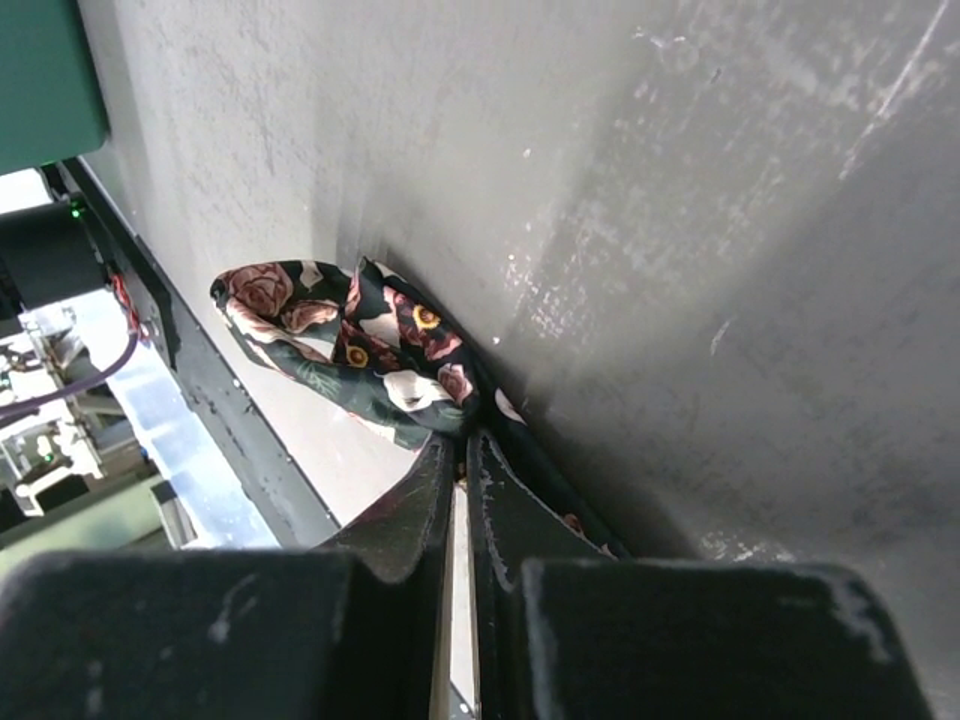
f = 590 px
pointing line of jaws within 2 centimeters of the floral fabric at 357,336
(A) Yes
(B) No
B

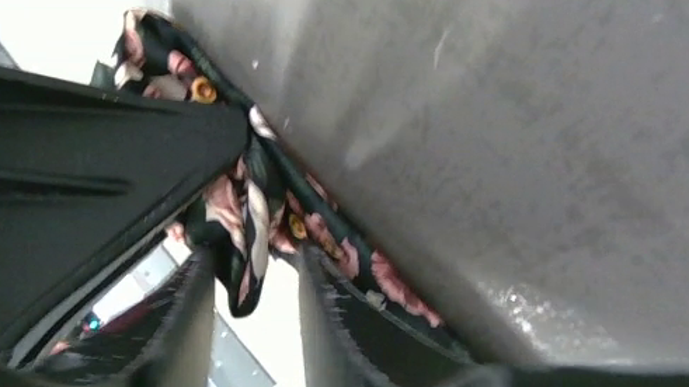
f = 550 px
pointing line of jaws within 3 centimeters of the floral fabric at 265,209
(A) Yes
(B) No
A

